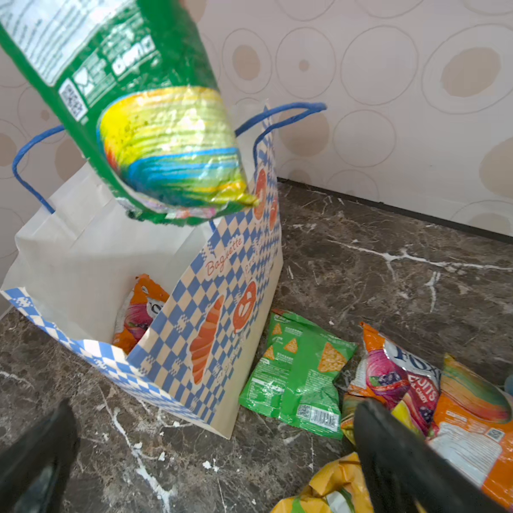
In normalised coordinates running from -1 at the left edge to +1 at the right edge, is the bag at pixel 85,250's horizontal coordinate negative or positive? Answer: negative
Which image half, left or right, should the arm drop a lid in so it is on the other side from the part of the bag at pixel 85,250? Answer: right
